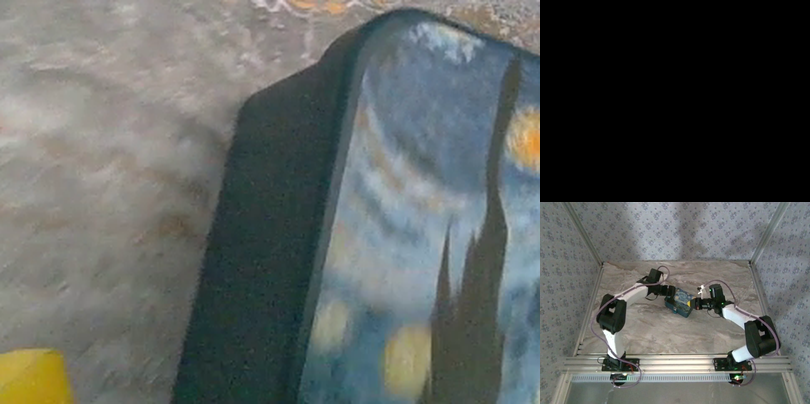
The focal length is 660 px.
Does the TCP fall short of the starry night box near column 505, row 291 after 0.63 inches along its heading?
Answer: yes
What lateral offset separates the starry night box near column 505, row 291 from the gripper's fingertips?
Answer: 1.3 inches to the right
